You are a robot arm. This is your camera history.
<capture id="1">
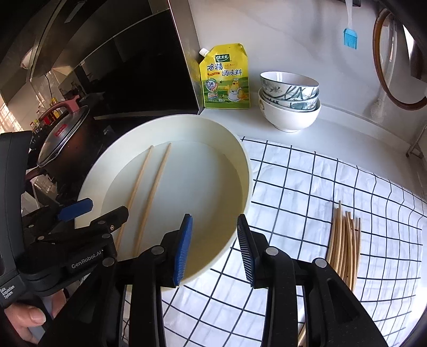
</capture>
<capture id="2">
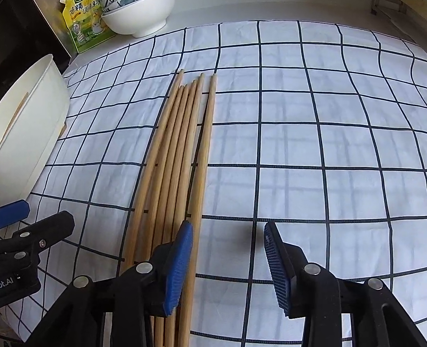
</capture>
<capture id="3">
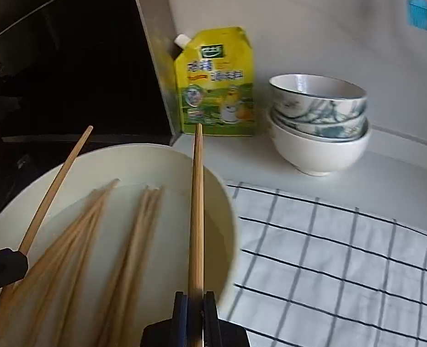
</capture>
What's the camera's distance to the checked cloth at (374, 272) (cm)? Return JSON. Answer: {"estimate_cm": 23.9}
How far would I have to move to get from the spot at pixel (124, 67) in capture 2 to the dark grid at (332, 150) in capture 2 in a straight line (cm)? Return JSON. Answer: {"estimate_cm": 27.3}
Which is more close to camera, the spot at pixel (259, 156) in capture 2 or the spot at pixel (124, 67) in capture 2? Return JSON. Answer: {"estimate": "spot at pixel (259, 156) in capture 2"}
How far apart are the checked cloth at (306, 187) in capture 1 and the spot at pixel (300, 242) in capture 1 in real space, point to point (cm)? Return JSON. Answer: {"estimate_cm": 9.4}
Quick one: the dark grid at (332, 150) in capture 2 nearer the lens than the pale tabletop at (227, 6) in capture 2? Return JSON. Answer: {"estimate": true}
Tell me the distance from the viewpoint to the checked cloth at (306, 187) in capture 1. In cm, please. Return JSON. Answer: {"estimate_cm": 24.3}
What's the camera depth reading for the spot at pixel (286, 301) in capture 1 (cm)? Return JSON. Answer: {"estimate_cm": 4.4}
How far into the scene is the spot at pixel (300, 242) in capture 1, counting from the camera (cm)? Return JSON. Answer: {"estimate_cm": 20.0}
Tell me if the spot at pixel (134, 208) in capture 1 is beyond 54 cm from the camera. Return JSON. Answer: {"estimate": false}
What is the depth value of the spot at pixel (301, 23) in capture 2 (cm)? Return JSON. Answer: {"estimate_cm": 18.6}
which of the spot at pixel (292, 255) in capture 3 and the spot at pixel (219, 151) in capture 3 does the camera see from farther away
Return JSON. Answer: {"estimate": "spot at pixel (219, 151) in capture 3"}
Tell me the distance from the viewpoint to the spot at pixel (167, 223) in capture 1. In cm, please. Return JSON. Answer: {"estimate_cm": 22.7}
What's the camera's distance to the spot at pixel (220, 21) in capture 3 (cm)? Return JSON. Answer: {"estimate_cm": 38.3}
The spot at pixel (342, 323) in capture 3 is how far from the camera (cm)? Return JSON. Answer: {"estimate_cm": 20.7}
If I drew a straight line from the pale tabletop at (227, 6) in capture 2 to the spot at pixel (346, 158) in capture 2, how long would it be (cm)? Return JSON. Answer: {"estimate_cm": 36.1}
